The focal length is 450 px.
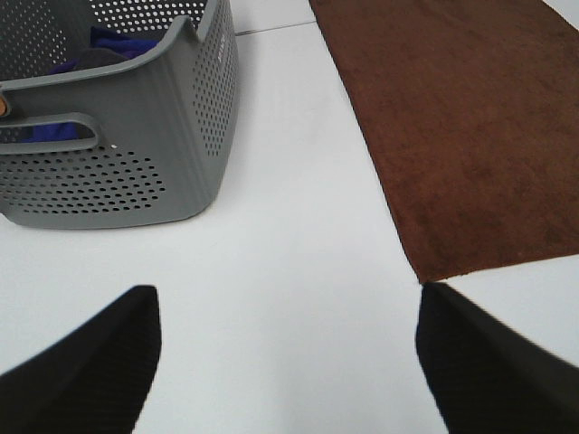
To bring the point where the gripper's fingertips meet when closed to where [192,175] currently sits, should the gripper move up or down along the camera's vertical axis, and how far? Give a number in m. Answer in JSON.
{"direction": "up", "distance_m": 0.052}

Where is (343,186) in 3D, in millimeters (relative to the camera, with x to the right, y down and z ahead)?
(59, -11, 477)

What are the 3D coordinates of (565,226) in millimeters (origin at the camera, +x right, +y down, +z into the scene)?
(258, 27, 418)

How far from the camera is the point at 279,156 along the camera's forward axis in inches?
20.32

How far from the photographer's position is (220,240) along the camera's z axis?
1.465 feet

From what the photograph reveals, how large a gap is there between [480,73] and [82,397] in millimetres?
604

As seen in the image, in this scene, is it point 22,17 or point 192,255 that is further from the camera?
point 22,17

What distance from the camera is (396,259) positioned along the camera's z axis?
41.4 cm

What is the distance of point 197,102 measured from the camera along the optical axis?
0.409m

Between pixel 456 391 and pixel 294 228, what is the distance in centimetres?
35.0

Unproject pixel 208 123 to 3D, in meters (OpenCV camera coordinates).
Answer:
(-0.078, -0.073, 0.440)

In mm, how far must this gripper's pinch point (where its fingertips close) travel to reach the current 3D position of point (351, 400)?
255

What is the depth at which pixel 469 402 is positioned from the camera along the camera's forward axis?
0.093 m

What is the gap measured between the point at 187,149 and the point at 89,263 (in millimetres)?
159

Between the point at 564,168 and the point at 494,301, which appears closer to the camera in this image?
the point at 494,301

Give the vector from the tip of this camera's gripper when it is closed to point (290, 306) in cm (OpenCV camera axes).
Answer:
(0.3, 6.4, 27.3)

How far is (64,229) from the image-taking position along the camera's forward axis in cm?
47.2

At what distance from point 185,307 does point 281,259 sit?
0.097 metres

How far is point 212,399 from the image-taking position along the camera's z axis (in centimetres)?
34.9

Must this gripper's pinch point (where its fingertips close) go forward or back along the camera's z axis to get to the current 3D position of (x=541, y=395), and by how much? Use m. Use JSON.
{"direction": "back", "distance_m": 0.052}

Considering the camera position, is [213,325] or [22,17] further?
[22,17]

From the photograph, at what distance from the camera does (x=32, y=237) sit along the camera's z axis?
0.474 m

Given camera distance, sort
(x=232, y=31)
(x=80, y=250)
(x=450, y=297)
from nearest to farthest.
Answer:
1. (x=450, y=297)
2. (x=80, y=250)
3. (x=232, y=31)

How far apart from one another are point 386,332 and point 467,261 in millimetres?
102

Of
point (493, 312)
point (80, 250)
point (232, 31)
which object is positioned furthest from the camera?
point (232, 31)

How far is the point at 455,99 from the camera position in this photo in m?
0.550

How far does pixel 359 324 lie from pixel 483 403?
0.298 m
